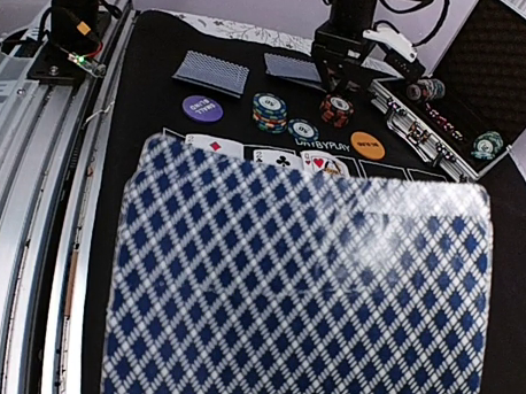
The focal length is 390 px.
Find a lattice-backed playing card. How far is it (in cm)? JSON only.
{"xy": [206, 71], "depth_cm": 44.6}
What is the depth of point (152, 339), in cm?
5.5
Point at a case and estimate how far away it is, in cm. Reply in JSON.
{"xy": [502, 69], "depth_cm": 54.0}
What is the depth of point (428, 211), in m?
0.064
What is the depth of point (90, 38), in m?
0.392
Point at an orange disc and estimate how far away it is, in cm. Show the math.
Position in the image: (369, 147)
Edge pixels: (353, 133), (382, 158)
Size in pixels = √((382 - 353)² + (158 - 133)²) = 38 px
Real size ≈ 4.9 cm
Depth = focal length · real size / size in pixels = 390 · 4.9 / 38 = 50.3 cm
